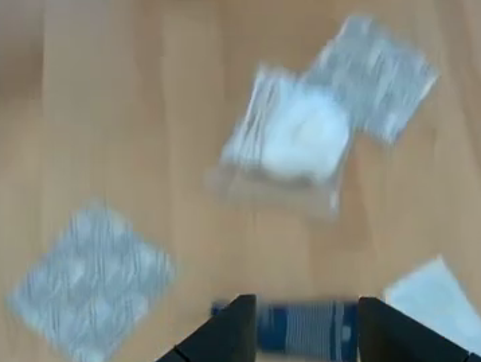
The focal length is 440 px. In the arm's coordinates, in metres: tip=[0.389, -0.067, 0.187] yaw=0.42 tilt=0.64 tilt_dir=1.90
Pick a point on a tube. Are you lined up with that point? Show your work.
Tube: at (302, 329)
Spot straight below the gripper: (262, 348)
Error right in the image ≈ 0.026 m
Error up in the image ≈ 0.011 m
Image right, in the arm's axes = (cos(yaw), sin(yaw)) = (cos(0.42), sin(0.42)) = (0.913, 0.408)
Image up, in the arm's axes = (-sin(yaw), cos(yaw)) = (-0.408, 0.913)
Move = error right × image right + error up × image up = 0.026 × (0.913, 0.408) + 0.011 × (-0.408, 0.913) = (0.019, 0.021) m
Goal = tip + move = (0.389, -0.067) + (0.019, 0.021) = (0.408, -0.046) m
Distance to move = √(0.019² + 0.021²) = 0.028 m
Lined up (within 0.02 m)? 0.028 ≥ 0.02, so no
